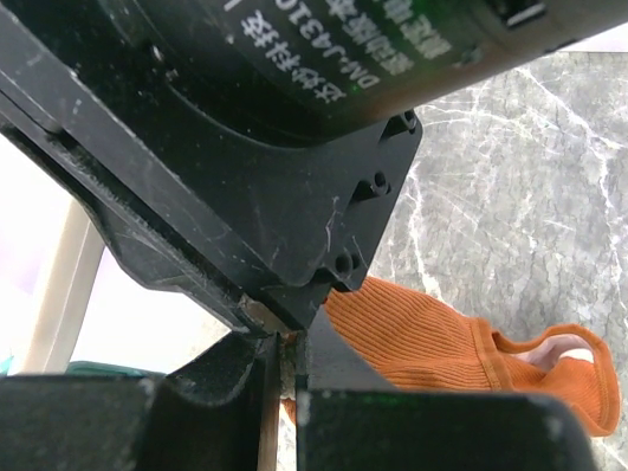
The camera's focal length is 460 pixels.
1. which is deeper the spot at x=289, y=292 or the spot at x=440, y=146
Of the spot at x=289, y=292 and the spot at x=440, y=146, the camera is farther from the spot at x=440, y=146.
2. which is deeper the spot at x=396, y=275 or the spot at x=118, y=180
Of the spot at x=396, y=275 and the spot at x=118, y=180, the camera is farther from the spot at x=396, y=275.
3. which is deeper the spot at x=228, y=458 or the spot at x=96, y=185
Of the spot at x=228, y=458 and the spot at x=96, y=185, the camera is farther from the spot at x=96, y=185.
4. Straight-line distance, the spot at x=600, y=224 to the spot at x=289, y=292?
From the spot at x=600, y=224 to the spot at x=289, y=292 it is 40.6 cm.
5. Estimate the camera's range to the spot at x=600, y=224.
From where the picture was taken, the spot at x=600, y=224 is about 41.3 cm away.
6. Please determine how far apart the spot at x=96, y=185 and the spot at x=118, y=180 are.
The distance separating the spot at x=96, y=185 and the spot at x=118, y=180 is roughly 0.4 cm.
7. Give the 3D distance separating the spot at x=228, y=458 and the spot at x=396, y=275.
Going straight from the spot at x=228, y=458 to the spot at x=396, y=275 covers 44.6 cm.
